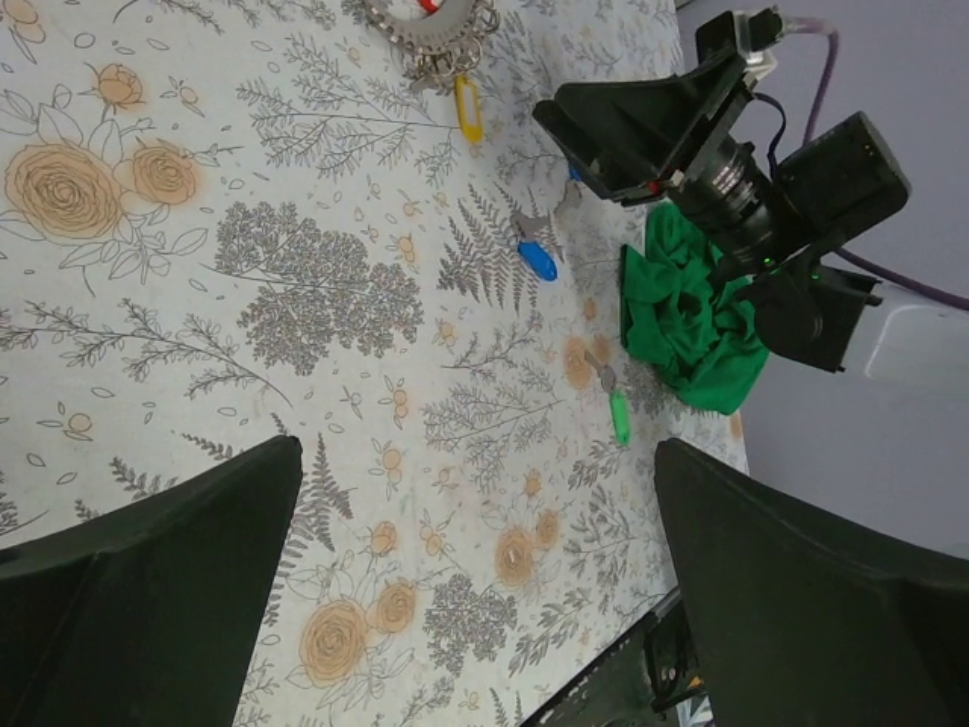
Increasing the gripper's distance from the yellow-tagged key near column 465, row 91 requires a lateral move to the right.
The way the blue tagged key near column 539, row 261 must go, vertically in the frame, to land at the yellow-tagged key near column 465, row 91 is up.
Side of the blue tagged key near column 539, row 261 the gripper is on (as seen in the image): left
